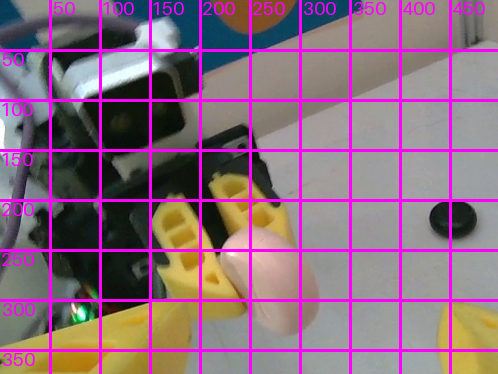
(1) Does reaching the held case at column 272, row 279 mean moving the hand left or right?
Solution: Left
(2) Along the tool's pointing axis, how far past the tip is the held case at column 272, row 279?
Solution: 2 inches
